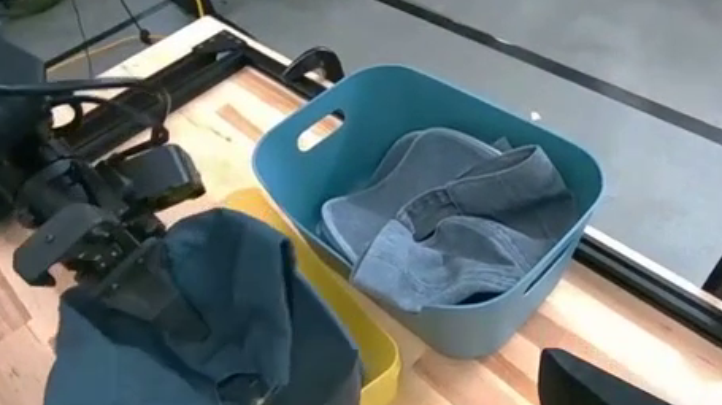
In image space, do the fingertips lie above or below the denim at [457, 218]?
Below

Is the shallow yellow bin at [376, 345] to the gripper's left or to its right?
Left

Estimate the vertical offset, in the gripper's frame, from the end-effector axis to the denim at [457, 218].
Down: 0.051 meters

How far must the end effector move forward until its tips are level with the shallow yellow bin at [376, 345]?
0.276 meters

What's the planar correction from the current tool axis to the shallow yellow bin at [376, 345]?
Left: 0.036 meters and down: 0.141 meters

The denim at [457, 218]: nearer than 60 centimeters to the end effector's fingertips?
Yes

